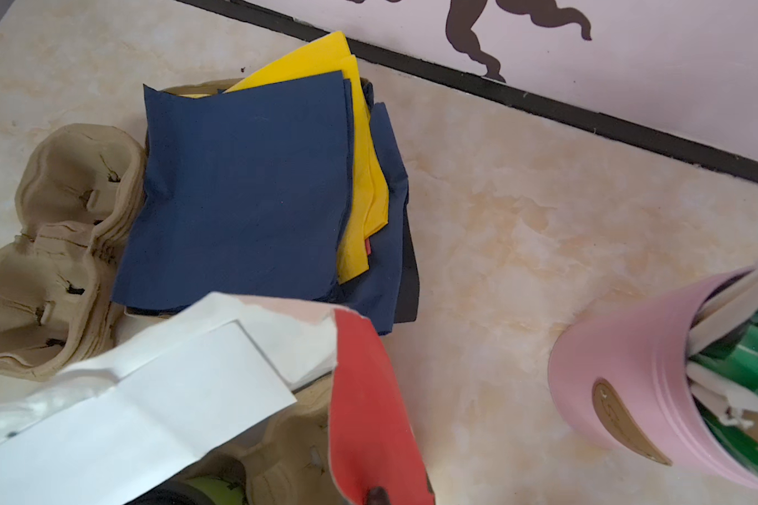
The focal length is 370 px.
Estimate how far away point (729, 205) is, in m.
0.35
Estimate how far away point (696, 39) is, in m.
0.32
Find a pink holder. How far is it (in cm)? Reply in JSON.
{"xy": [618, 358], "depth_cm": 23.0}
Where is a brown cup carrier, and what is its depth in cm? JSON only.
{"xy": [38, 314], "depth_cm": 33.9}
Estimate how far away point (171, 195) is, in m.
0.35
